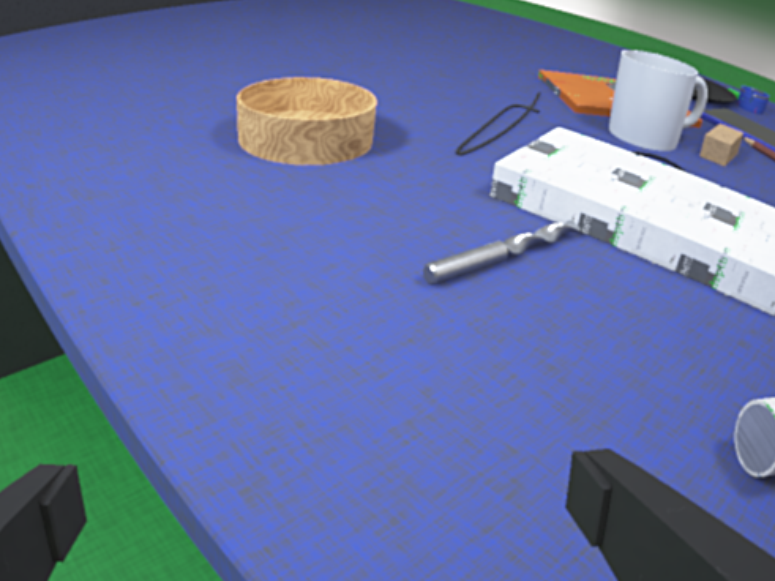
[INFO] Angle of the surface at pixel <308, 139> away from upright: 1 deg
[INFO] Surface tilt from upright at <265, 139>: 2 deg
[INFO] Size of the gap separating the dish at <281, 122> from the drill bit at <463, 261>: 15.1 cm
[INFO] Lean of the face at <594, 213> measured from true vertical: 0 deg
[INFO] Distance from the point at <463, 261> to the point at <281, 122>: 18.1 cm
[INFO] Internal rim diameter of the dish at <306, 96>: 10.3 cm
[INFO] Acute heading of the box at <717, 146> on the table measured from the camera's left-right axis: 49 deg
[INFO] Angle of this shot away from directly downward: 56 deg
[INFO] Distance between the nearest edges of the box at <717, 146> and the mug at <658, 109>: 1.9 cm
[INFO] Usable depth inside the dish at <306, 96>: 2.9 cm
